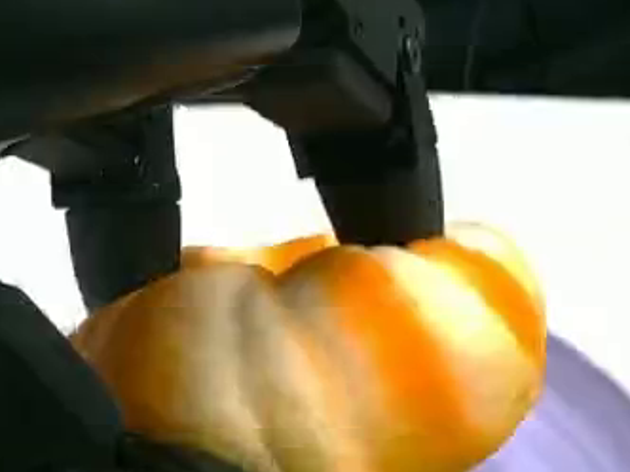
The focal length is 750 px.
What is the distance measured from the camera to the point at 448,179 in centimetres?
42.1

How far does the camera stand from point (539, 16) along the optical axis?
2.408 feet

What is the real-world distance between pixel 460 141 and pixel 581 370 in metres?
0.25

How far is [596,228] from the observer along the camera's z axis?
390 mm

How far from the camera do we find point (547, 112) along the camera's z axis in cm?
52.9

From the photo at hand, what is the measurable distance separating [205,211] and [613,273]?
0.20m

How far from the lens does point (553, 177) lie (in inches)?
17.24

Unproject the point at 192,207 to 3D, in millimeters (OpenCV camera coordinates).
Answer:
(-59, -14, 365)

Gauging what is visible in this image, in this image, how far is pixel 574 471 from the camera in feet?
0.74

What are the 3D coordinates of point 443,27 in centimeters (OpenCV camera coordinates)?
(12.5, -20.4, 73.3)

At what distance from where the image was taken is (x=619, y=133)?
50.9 cm

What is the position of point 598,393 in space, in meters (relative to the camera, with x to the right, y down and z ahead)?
(0.091, 0.051, 0.238)

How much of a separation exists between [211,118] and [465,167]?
0.16 metres

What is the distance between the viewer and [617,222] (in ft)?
1.31

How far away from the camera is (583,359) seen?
0.808ft
